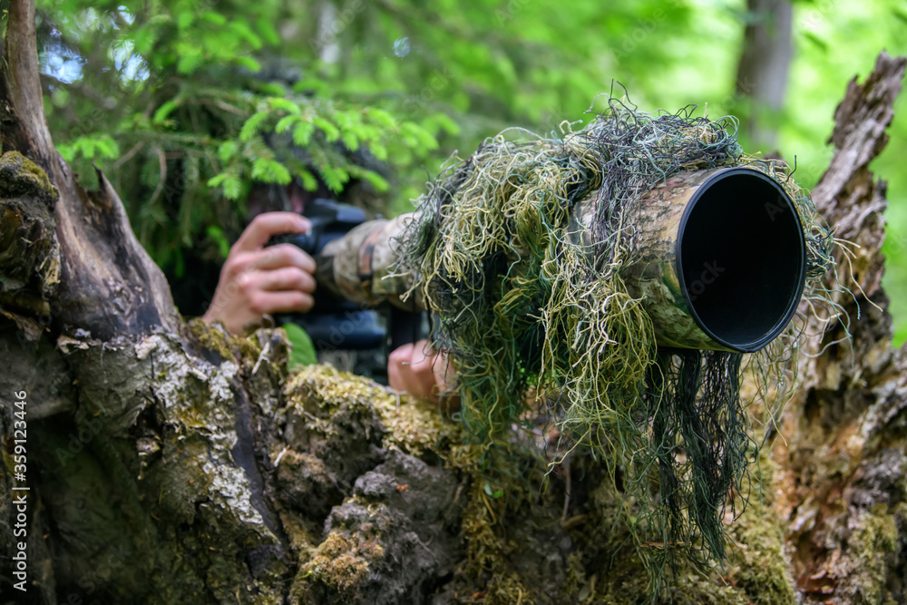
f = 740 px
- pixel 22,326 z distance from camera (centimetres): 39.3
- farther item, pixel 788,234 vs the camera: camera
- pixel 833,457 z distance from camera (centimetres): 51.1
